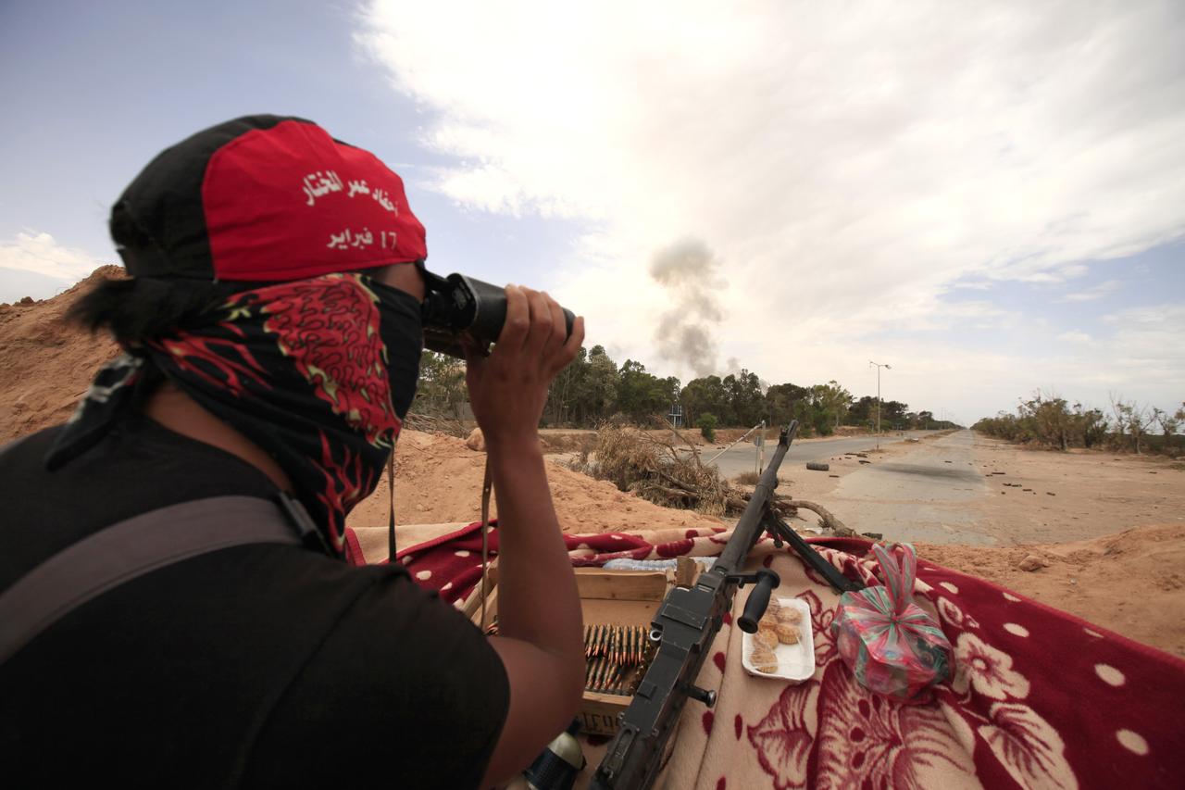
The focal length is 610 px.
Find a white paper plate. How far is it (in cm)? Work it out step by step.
Pixel: (787, 653)
Edges: (767, 676), (809, 608)
Size in the image = sqrt((809 - 767)**2 + (676 - 608)**2) = 80 px
Real size ~ 14.2 cm
Depth = focal length * real size / size in the image = 610 * 14.2 / 80 = 108.3 cm
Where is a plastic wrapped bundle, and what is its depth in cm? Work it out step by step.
Pixel: (892, 633)
Edges: (872, 547), (910, 701)
Size in the image = sqrt((910 - 872)**2 + (701 - 547)**2) = 159 px
Real size ~ 26.1 cm
Depth = focal length * real size / size in the image = 610 * 26.1 / 159 = 100.1 cm
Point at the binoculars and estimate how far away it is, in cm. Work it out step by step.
Pixel: (465, 312)
Edges: (421, 311), (575, 317)
Size in the image = sqrt((575 - 421)**2 + (317 - 311)**2) = 154 px
Real size ~ 14.5 cm
Depth = focal length * real size / size in the image = 610 * 14.5 / 154 = 57.4 cm
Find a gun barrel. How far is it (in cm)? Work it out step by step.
Pixel: (755, 507)
Edges: (724, 574), (795, 420)
Size in the image = sqrt((795 - 724)**2 + (574 - 420)**2) = 170 px
Real size ~ 33.2 cm
Depth = focal length * real size / size in the image = 610 * 33.2 / 170 = 119.1 cm
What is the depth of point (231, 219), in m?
0.47
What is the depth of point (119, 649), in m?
0.37
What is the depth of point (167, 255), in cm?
46.9
